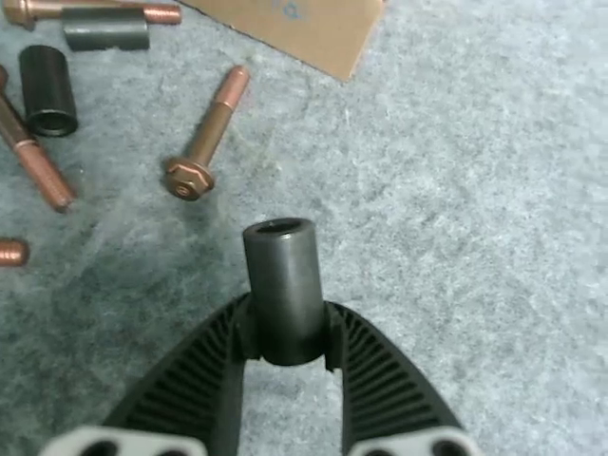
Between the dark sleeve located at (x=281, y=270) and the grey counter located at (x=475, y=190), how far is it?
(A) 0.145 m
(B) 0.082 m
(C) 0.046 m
A
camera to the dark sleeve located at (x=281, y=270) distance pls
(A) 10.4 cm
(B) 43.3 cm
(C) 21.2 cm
A
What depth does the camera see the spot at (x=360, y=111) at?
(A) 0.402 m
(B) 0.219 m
B
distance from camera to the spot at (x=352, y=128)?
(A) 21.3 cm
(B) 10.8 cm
A
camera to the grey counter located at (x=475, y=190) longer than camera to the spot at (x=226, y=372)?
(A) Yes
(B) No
A
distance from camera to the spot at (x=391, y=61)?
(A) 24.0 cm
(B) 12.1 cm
A
